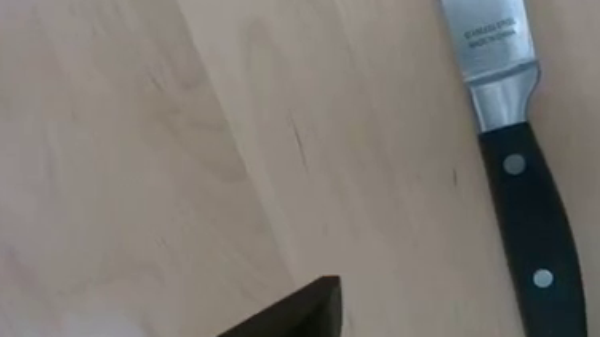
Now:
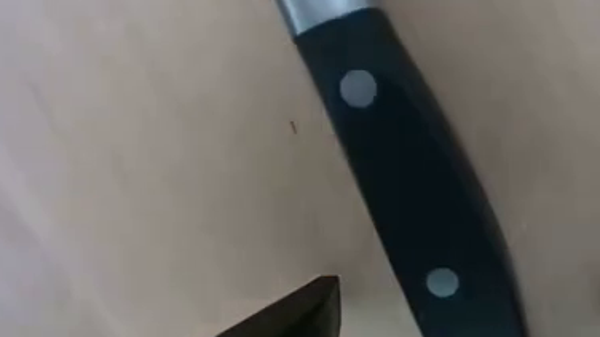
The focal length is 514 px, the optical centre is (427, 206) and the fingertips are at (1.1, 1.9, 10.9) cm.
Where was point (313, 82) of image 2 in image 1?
[481, 156]
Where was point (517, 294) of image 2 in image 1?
[577, 290]
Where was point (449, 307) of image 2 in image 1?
[539, 290]
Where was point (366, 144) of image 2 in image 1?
[506, 190]
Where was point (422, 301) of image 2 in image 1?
[522, 285]
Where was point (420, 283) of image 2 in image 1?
[529, 277]
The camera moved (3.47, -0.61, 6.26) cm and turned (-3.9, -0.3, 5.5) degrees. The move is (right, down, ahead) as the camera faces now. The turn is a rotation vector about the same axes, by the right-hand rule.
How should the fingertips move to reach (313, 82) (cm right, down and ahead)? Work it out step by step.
Match in image 1: (481, 156)
Lens distortion: small
Corrected for the turn = (481, 156) rotated by (3.9, 0.3, -5.5) degrees = (477, 115)
Shift in x = 477 − 313 = 164 px
Pixels from centre = 477 − 427 = 50 px
Depth = (focal length × move right − pixels from centre × move ahead) ÷ shift = (514 × 3.47 − 50 × 6.26) ÷ 164 = (1783.58 − 313) ÷ 164 = 1470.58 ÷ 164 = 9.0 cm
Right of the camera = (x − centre x) × depth ÷ focal length = (313 − 427) × 9.0 ÷ 514 = -2.0 cm
Down from the camera = (y − centre y) × depth ÷ focal length = (82 − 206) × 9.0 ÷ 514 = -2.2 cm
From the fingertips = (right, down, depth) − fingertips = (-2.0, -2.2, 9.0) − (1.1, 1.9, 10.9) = (-3.1, -4.1, -1.9) cm
Would closing now pinch that exact spot? no
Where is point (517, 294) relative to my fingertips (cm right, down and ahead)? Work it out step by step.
Match in image 1: (577, 290)
Lens distortion: small
Corrected for the turn = (577, 290) rotated by (3.9, 0.3, -5.5) degrees = (584, 240)
Shift in x = 584 − 517 = 67 px
Pixels from centre = 584 − 427 = 157 px
Depth = (focal length × move right − pixels from centre × move ahead) ÷ shift = (514 × 3.47 − 157 × 6.26) ÷ 67 = (1783.58 − 982.82) ÷ 67 = 800.76 ÷ 67 = 12.0 cm
Right of the camera = (x − centre x) × depth ÷ focal length = (517 − 427) × 12.0 ÷ 514 = 2.1 cm
Down from the camera = (y − centre y) × depth ÷ focal length = (294 − 206) × 12.0 ÷ 514 = 2.1 cm
From the fingertips = (right, down, depth) − fingertips = (2.1, 2.1, 12.0) − (1.1, 1.9, 10.9) = (1.0, 0.2, 1.1) cm
Would closing now pinch that exact spot? maybe
